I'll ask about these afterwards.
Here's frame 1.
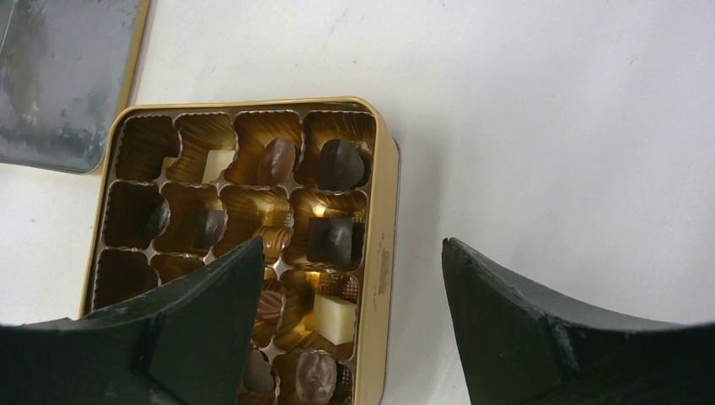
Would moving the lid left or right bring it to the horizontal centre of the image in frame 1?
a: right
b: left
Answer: a
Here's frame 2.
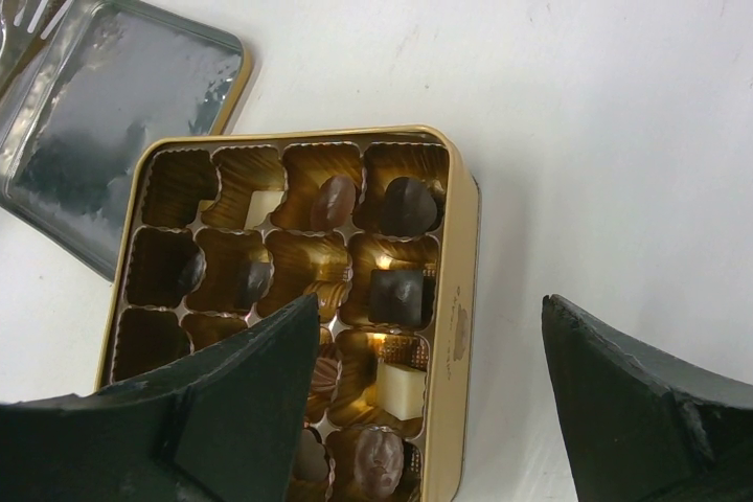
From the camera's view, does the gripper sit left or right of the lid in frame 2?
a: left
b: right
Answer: b
